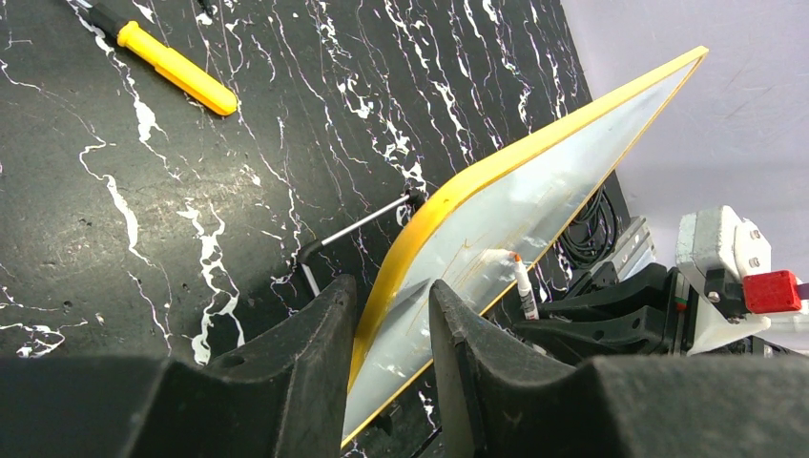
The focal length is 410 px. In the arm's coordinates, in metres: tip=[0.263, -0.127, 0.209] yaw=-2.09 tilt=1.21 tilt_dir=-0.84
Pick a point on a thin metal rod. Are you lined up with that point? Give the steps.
Thin metal rod: at (403, 199)
Spot straight below the gripper: (219, 301)
Offset right in the picture ≈ 0.170 m
Offset up in the picture ≈ 0.108 m
Picture right, in the arm's axes = (cos(yaw), sin(yaw)) = (cos(-2.09), sin(-2.09)) = (-0.496, -0.868)
Picture up, in the arm's axes = (-sin(yaw), cos(yaw)) = (0.868, -0.496)
Move = offset right · picture right + offset up · picture up = 0.170 · (-0.496, -0.868) + 0.108 · (0.868, -0.496) = (0.009, -0.201) m
Goal = tip + move = (0.263, -0.127) + (0.009, -0.201) = (0.272, -0.328) m
Length of the move = √(0.009² + (-0.201)²) = 0.201 m
Lined up (within 0.02 m)? 0.201 ≥ 0.02, so no
